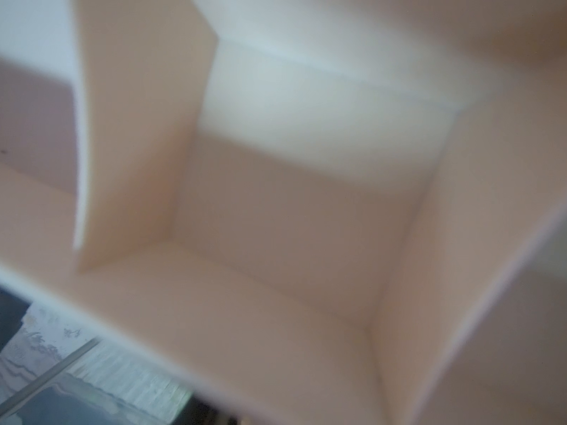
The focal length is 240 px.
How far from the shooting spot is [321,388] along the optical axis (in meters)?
0.091

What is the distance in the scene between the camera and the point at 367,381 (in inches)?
4.08

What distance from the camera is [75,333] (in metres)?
0.375

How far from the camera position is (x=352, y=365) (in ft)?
0.363

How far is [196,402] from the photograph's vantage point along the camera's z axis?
64 mm

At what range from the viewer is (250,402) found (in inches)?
3.09

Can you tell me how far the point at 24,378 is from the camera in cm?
40.5

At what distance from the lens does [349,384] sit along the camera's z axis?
70mm
